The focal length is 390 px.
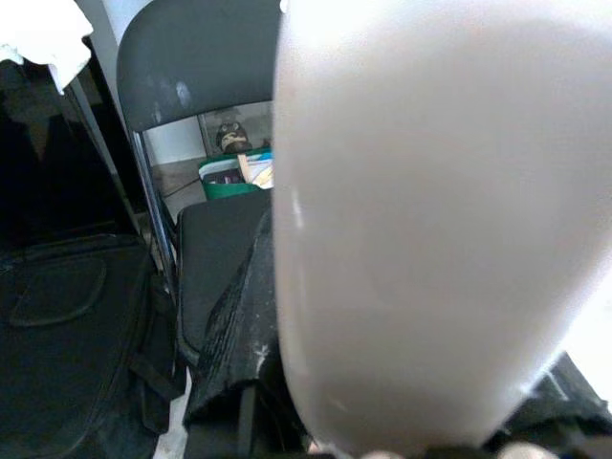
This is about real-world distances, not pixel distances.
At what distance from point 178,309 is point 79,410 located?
0.793 ft

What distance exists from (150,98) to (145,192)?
0.146 metres

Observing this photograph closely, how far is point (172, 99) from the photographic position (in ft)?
1.958

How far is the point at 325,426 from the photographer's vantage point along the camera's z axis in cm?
6.2

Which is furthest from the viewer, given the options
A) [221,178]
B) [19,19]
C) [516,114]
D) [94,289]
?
[221,178]

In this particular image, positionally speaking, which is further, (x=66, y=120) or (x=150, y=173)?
(x=66, y=120)

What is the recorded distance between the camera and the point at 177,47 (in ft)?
1.915

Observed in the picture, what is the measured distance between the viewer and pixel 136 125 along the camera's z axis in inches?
23.33

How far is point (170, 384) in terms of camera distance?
841mm

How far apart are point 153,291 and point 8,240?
0.367 metres

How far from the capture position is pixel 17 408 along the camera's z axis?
586 mm

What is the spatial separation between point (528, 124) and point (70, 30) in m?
0.774

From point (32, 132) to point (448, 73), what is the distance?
1010 mm

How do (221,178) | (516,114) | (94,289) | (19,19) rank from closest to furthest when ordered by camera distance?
(516,114) → (19,19) → (94,289) → (221,178)

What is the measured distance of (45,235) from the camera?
35.52 inches

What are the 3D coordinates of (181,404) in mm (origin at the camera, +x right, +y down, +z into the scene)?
(-270, 390, 829)

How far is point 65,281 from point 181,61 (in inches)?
20.37

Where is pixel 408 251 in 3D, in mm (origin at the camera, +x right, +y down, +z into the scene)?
(15, 4, 58)

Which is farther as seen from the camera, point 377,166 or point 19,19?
point 19,19

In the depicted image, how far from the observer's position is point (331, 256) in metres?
0.061

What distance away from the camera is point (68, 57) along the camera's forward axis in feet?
2.192

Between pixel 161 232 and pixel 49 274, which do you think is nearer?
pixel 161 232

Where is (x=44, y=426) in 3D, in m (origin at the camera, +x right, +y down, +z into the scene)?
(-0.382, 0.296, 0.563)
